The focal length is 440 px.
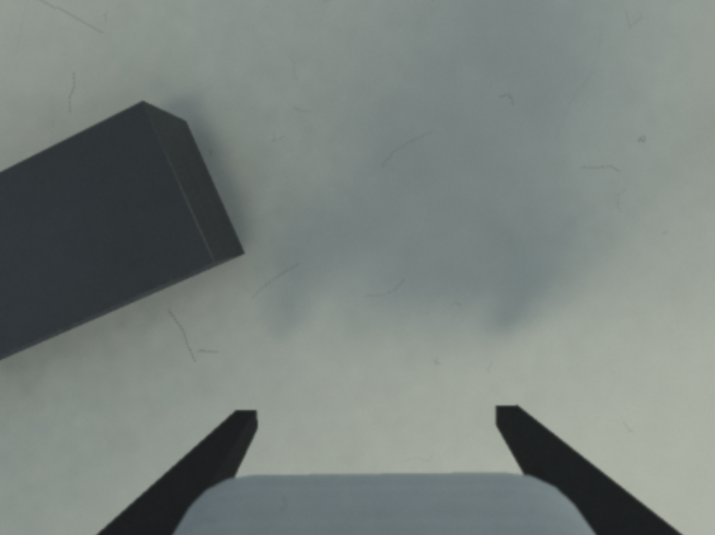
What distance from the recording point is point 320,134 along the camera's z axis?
156 millimetres

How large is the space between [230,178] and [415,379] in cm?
10.0

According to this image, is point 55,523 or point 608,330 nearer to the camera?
point 608,330

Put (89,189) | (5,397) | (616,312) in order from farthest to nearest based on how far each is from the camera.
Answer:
(5,397) > (616,312) > (89,189)

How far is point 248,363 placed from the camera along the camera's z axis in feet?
0.550

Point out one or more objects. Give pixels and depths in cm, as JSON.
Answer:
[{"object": "block", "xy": [86, 231], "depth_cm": 13.6}]

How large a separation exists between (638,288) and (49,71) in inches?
8.84

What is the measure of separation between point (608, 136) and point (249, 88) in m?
0.124

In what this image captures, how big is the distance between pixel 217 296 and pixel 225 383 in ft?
0.112

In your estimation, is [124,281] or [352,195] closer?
[124,281]

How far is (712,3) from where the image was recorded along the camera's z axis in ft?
0.470

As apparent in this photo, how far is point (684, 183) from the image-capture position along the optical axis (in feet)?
0.492

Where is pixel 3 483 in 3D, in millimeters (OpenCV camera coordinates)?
(-147, 90, 181)

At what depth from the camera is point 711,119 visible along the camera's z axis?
14.7 cm

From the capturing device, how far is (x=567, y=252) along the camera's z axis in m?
0.155

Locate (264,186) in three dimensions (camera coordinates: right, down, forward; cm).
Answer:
(-3.4, -2.9, 16.0)

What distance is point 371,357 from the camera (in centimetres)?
16.4

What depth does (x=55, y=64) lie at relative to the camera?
0.160 meters
